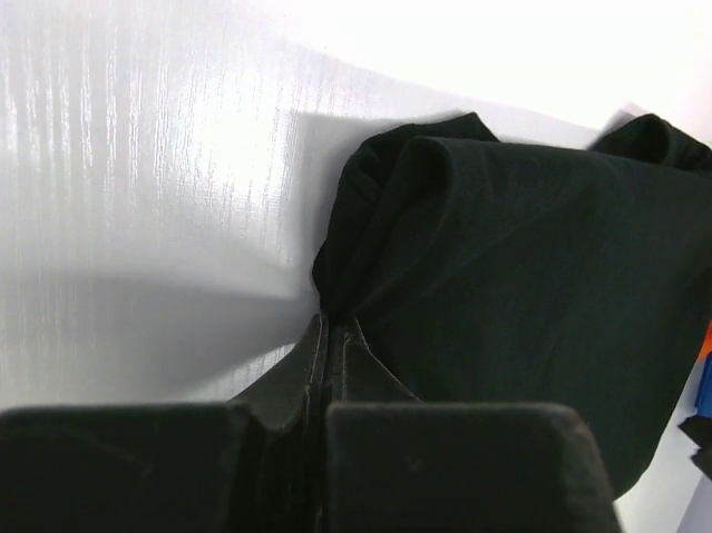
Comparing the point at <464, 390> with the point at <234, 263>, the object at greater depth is the point at <464, 390>.
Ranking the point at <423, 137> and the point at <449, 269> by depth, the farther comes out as the point at <449, 269>.
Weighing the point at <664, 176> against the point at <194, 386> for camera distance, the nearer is the point at <194, 386>.
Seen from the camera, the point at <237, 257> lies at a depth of 12.5 cm.
